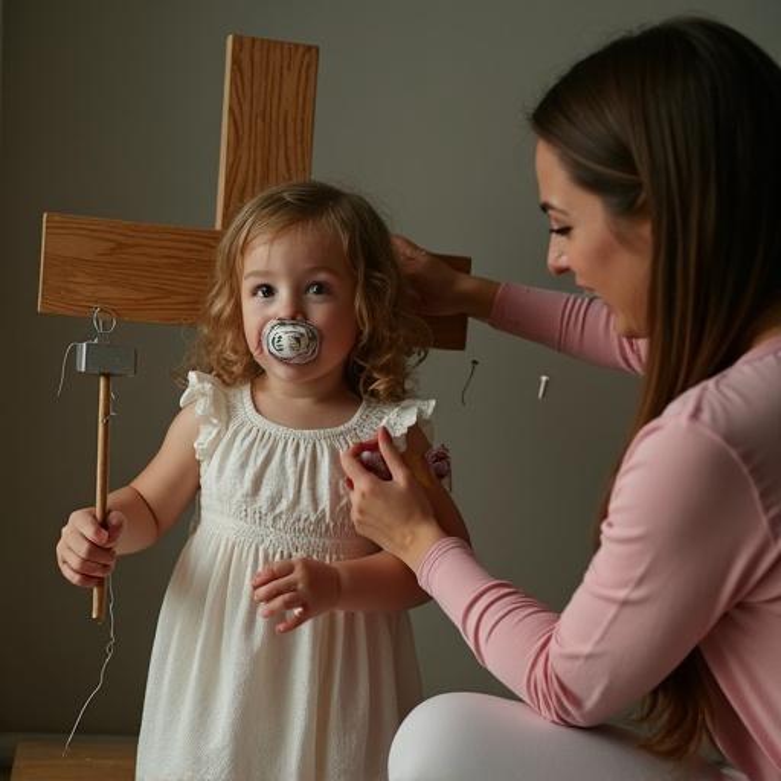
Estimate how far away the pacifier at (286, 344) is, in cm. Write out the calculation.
Endpoints: (261, 341), (320, 341)
Real size ≈ 5.6 cm
Size in the image = 320 - 261 = 59 px
Focal length ≈ 1260 px
Distance from the camera = focal length * real size / size in the image = 1260 * 5.6 / 59 = 119.6 cm
